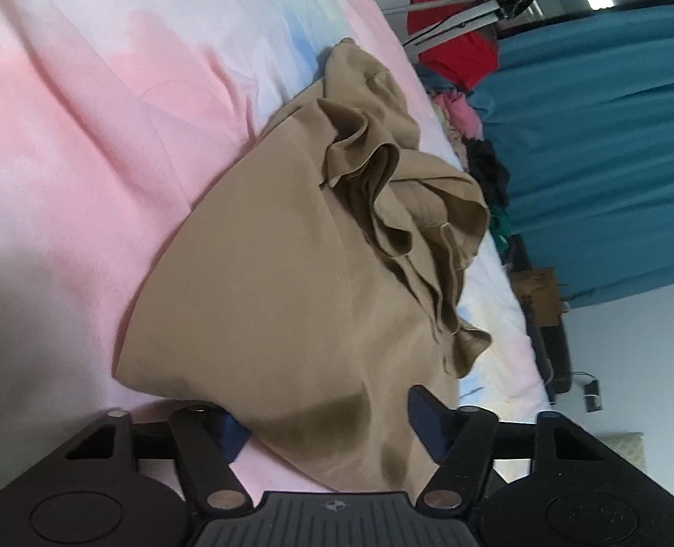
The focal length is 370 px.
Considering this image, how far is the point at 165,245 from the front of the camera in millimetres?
129

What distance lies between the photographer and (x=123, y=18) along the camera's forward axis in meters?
0.125

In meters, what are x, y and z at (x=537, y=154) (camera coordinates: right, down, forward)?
(0.947, -0.583, 1.507)

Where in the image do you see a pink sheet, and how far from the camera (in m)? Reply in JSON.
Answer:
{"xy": [59, 132], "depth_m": 0.098}

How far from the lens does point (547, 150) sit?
1478mm

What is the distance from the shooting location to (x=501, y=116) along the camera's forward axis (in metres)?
1.435

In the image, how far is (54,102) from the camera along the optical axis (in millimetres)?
96

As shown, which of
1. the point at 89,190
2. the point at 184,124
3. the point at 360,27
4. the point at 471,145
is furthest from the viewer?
the point at 471,145

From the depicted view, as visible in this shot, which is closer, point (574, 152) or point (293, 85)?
point (293, 85)

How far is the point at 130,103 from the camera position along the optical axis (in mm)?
124

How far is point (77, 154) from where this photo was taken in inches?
4.09

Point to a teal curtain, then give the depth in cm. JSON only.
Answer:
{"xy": [603, 147], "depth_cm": 134.4}

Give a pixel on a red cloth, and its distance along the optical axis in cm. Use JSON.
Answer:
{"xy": [459, 43], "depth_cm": 106.2}

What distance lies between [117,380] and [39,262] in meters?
0.046

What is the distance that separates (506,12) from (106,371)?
4.407 ft

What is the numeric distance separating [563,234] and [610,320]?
24.53 inches

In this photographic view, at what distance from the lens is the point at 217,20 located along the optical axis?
0.187 meters

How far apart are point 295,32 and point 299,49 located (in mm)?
24

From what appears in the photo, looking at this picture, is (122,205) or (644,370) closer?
(122,205)

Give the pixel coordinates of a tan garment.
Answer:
[281,276]

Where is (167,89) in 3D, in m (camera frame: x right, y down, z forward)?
(-0.078, -0.088, 0.144)
